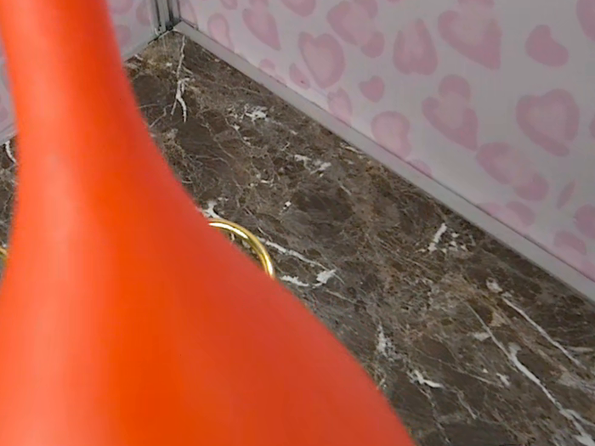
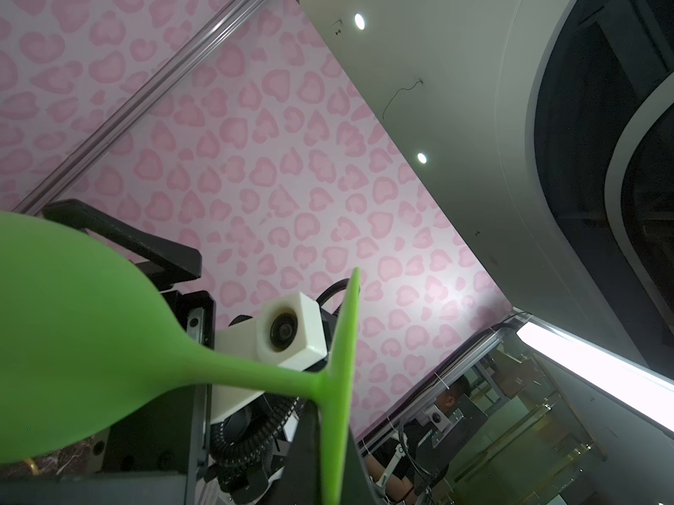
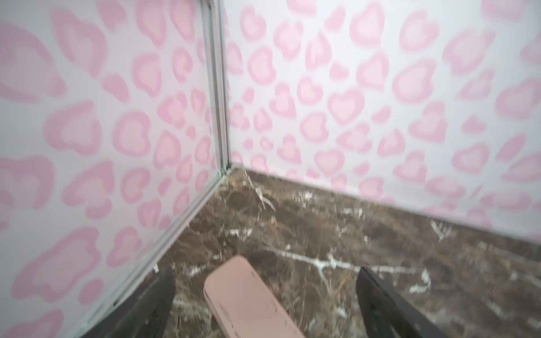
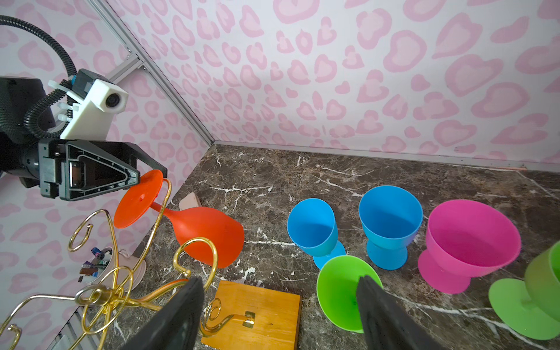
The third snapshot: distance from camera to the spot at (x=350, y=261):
328 millimetres
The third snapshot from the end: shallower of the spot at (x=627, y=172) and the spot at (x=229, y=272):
the spot at (x=229, y=272)
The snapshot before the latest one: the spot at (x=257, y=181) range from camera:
491 millimetres
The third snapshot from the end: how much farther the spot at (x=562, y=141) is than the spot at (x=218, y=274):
1250 millimetres
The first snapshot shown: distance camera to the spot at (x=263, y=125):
731 millimetres
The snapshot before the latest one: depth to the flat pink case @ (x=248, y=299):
248 millimetres
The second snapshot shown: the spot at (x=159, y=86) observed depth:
635 millimetres
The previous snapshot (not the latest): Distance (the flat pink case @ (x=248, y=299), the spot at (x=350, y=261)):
189 millimetres
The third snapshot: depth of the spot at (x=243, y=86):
460 millimetres
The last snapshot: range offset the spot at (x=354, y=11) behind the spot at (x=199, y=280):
275 millimetres
